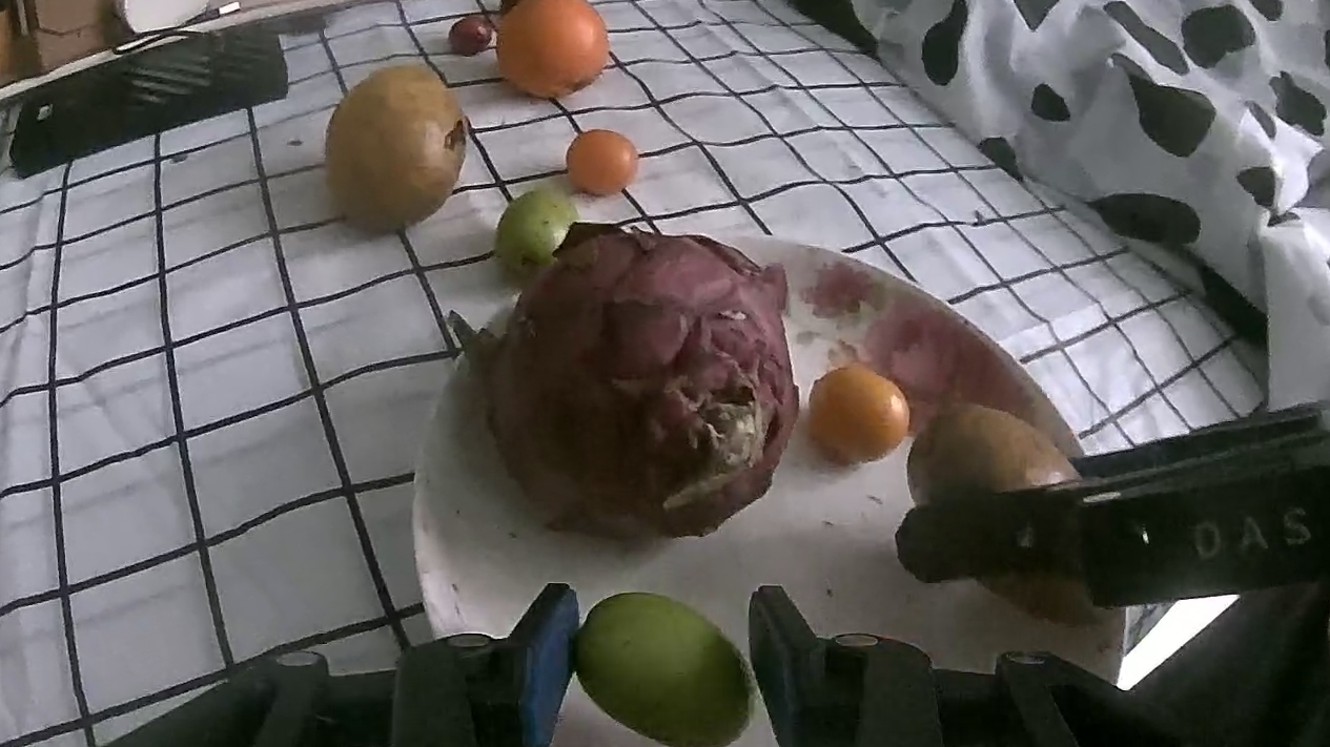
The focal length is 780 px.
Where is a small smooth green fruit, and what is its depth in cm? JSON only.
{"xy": [665, 669], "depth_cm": 12.2}
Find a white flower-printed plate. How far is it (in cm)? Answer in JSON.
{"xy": [894, 314], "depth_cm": 26.2}
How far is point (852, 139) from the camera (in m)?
0.37
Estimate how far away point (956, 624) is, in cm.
21.2
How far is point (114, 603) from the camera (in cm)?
17.1
